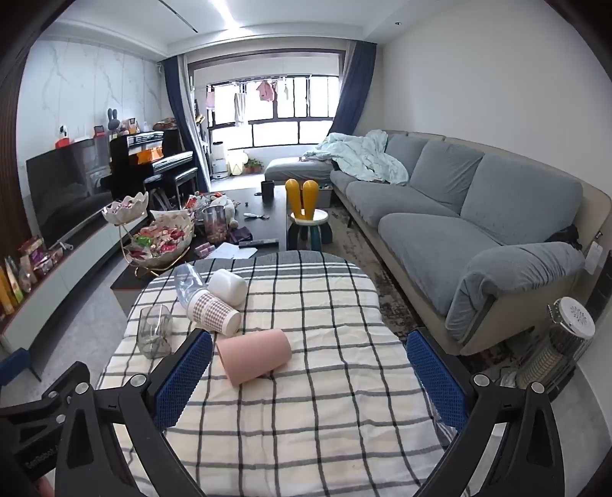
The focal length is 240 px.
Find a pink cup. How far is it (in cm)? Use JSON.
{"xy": [247, 356], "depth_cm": 30.8}
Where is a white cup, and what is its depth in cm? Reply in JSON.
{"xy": [226, 285], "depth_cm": 45.3}
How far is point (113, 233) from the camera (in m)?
1.475
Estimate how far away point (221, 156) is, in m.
4.207
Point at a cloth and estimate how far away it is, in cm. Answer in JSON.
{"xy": [340, 418], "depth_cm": 27.8}
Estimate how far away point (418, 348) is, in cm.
9.3
